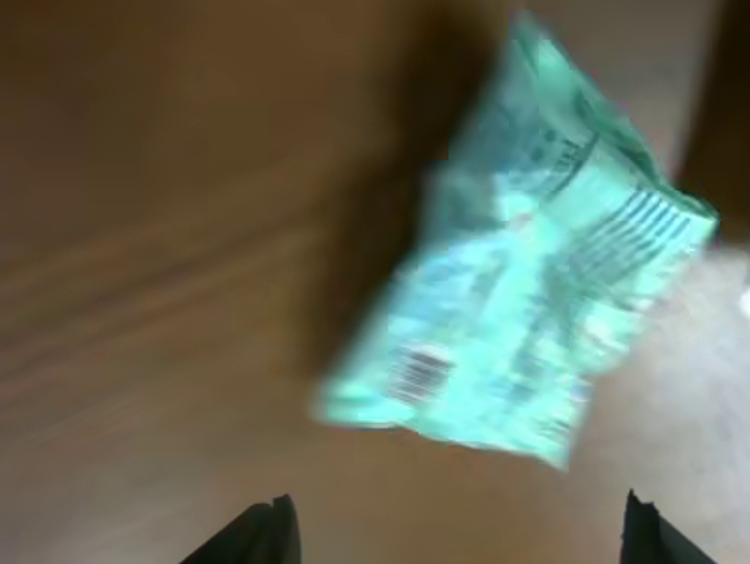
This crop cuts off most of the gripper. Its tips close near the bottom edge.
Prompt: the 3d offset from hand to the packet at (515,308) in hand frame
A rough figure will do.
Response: 2 centimeters to the right; 0 centimeters up; 9 centimeters forward

